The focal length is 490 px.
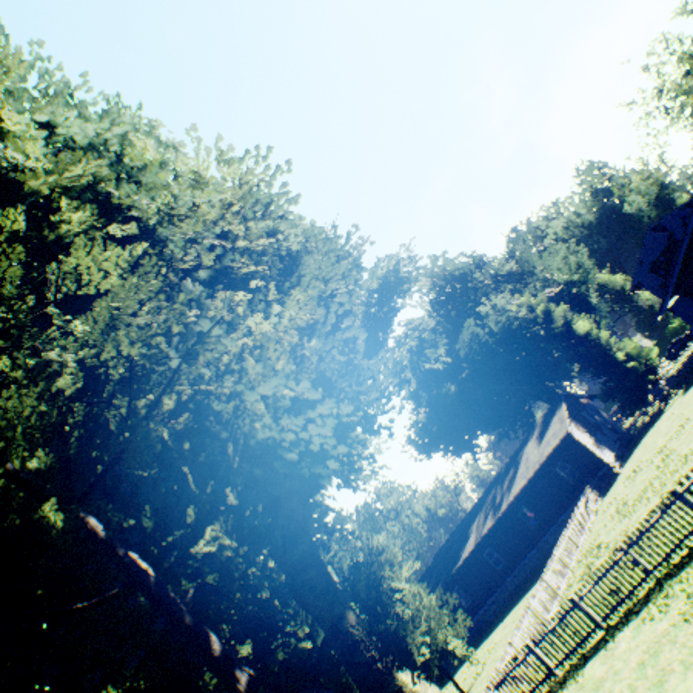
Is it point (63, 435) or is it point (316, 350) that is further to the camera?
point (316, 350)

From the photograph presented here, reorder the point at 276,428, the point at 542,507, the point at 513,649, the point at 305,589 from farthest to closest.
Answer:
1. the point at 542,507
2. the point at 305,589
3. the point at 513,649
4. the point at 276,428

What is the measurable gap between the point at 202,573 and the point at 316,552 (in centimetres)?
1543

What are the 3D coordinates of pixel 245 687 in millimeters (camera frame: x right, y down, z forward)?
(-1957, 6795, 10989)

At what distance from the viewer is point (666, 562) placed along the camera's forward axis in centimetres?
1464

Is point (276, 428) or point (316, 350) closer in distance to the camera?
point (276, 428)

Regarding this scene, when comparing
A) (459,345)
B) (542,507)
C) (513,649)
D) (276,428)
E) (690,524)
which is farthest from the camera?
(459,345)

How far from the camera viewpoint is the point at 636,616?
564 inches

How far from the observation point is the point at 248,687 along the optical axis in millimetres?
11010

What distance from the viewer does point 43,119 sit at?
1697 cm

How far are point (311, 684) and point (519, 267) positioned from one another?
52.6 metres

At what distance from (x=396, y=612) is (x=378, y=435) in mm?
7392

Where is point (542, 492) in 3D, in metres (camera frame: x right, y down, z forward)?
(15.35, 11.01, 38.43)

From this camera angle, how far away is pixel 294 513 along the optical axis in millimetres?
29127

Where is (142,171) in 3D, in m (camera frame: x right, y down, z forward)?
(-7.75, -6.82, 18.95)

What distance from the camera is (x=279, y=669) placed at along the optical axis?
51.0 metres

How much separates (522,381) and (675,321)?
1290 inches

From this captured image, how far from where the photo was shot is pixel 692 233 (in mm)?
17229

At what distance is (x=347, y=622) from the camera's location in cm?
2559

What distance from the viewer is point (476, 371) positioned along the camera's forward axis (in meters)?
52.3

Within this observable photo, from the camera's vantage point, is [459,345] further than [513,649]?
Yes

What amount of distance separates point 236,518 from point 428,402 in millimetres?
37080

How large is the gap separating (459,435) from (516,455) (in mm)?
9533
